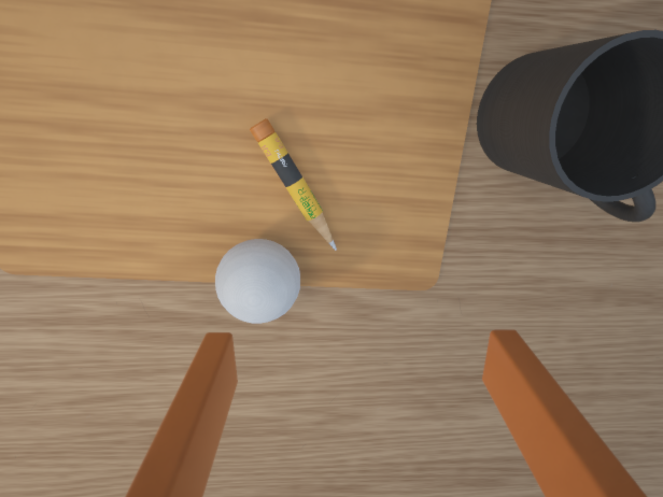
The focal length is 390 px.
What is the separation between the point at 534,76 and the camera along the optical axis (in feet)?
0.70

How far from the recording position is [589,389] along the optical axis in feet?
1.19

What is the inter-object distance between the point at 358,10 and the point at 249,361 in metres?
0.27

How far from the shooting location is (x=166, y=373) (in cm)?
32.4

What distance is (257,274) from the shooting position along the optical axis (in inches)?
9.43

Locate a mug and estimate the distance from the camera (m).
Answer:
[594, 119], 0.264 m

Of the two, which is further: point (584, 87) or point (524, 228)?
point (524, 228)

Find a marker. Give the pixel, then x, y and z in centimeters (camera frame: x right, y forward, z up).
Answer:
[291,176], at (-2.7, 25.9, 4.7)

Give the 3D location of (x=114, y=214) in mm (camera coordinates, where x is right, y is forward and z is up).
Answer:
(-150, 273, 23)

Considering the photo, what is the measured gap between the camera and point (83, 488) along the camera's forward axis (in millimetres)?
361

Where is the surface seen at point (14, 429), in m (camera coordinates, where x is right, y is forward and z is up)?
(-0.267, 0.332, -0.153)

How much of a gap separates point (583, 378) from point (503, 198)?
0.645 feet

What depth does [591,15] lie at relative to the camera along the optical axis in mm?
252

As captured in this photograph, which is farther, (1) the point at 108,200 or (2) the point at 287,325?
(2) the point at 287,325

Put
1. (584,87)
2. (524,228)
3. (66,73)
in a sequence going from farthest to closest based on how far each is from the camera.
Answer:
(524,228), (584,87), (66,73)

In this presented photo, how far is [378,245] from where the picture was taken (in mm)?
295

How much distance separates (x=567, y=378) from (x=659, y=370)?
0.09 metres

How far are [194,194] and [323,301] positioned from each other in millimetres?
125

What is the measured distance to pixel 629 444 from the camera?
0.39 meters

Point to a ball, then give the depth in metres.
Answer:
[257,281], 0.239 metres
